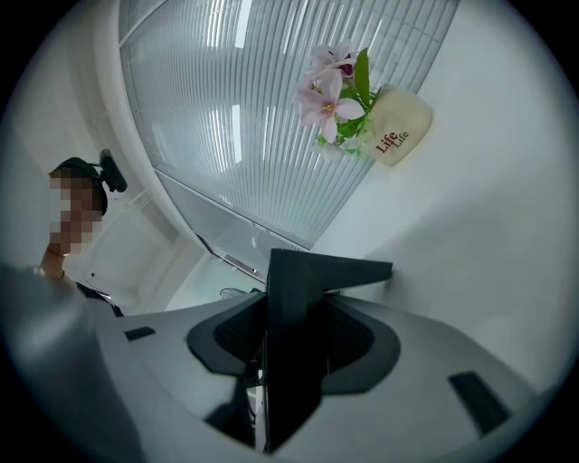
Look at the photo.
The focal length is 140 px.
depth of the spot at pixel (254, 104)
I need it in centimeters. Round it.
About 33 cm from the camera.

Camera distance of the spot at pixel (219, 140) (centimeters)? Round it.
The spot at pixel (219, 140) sits about 47 cm away.

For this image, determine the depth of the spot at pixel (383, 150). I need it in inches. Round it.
Maybe 7 in.

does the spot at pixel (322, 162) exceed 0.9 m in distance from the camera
No.

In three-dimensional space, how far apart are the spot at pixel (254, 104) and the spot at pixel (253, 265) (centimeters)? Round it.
approx 144 cm

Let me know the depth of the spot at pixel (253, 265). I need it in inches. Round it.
Maybe 59 in.

